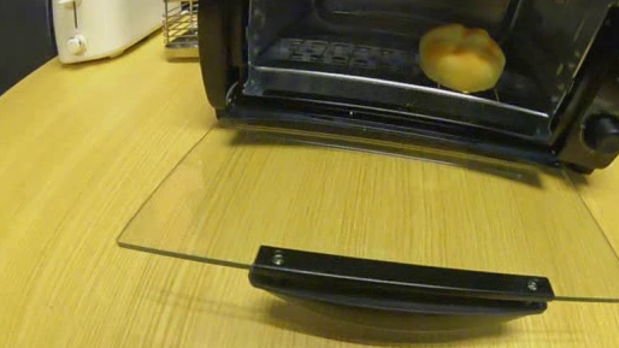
(1) Between the spot at (563, 311) and the spot at (401, 100), which is further from where the shot was taken?
Solution: The spot at (401, 100)
(2) Which is nearest the camera out of the spot at (214, 84) and the spot at (372, 224)?
Solution: The spot at (372, 224)
(3) the depth at the spot at (518, 299)?
Solution: 0.134 metres
(4) Checking: how far is the spot at (102, 266) from my camera right now?
Solution: 0.201 metres
(5) What's the range from the camera to the spot at (407, 124)?
Solution: 0.263 metres
(6) Find the distance between the spot at (102, 266) and the spot at (214, 84).
Solution: 0.158 metres
